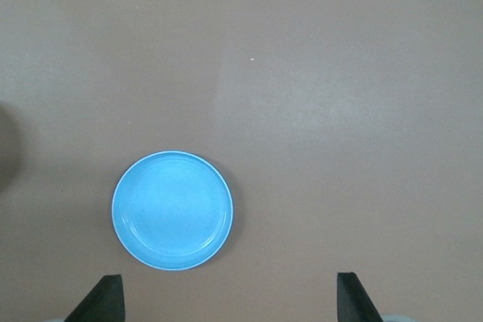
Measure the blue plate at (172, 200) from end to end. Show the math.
True size ≈ 19.7 cm
Edges: (112, 210), (232, 210)
Apparent size = 232 - 112 = 120 px
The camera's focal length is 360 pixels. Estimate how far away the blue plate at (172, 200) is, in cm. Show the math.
Depth = focal length * true size / apparent size = 360 * 19.7 / 120 = 59.1 cm
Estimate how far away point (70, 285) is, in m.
0.614
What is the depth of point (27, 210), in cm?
60.8
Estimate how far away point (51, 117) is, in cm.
60.3
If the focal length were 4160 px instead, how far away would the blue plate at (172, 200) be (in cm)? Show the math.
Depth = focal length * true size / apparent size = 4160 * 19.7 / 120 = 682.9 cm
